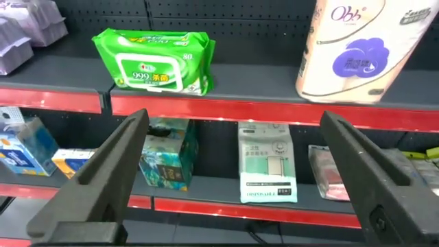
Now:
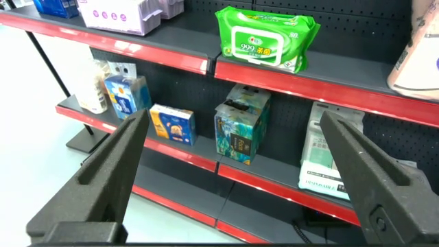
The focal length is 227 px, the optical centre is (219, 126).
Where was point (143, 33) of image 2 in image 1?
[4, 72]
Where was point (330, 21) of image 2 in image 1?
[234, 27]
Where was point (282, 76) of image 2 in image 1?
[190, 101]
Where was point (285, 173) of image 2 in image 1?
[225, 191]
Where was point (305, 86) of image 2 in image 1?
[217, 108]
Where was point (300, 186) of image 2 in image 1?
[242, 200]
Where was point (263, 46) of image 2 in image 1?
[158, 73]
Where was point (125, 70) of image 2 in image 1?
[5, 115]
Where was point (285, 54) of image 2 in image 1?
[185, 78]
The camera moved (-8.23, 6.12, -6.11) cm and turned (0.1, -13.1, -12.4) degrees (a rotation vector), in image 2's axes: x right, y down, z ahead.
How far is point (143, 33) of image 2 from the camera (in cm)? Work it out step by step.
Match in image 1: (4, 72)
Lens distortion: small
Without the rotation = (4, 72) rotated by (-0.1, 13.1, 12.4) degrees = (99, 48)
Parallax in x = 99 - 143 = -44 px
Pixels from centre = 99 - 219 = -120 px
Depth = (focal length * move right - pixels from centre * move ahead) / parallax = (227 * (-8.23) - (-120) * (-6.11)) / (-44) = (-1868.21 - 733.2) / (-44) = -2601.41 / (-44) = 59.1 cm
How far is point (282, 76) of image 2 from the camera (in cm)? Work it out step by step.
Match in image 1: (190, 101)
Lens distortion: small
Without the rotation = (190, 101) rotated by (-0.1, 13.1, 12.4) degrees = (248, 101)
Parallax in x = 248 - 282 = -34 px
Pixels from centre = 248 - 219 = 29 px
Depth = (focal length * move right - pixels from centre * move ahead) / parallax = (227 * (-8.23) - 29 * (-6.11)) / (-34) = (-1868.21 - (-177.19)) / (-34) = -1691.02 / (-34) = 49.7 cm
